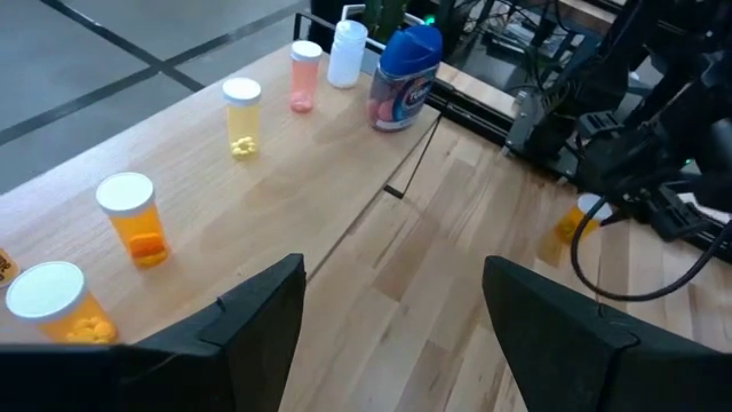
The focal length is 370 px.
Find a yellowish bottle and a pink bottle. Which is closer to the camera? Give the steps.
Yellowish bottle: pixel (243, 89), depth ≈ 27.0 cm
Pink bottle: pixel (305, 55), depth ≈ 32.2 cm
Compare the depths: 27.0 < 32.2
Closer: yellowish bottle
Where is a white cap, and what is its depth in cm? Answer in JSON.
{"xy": [44, 296], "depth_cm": 15.4}
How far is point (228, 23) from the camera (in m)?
2.338
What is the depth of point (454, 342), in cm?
40.7
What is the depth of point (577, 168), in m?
0.621
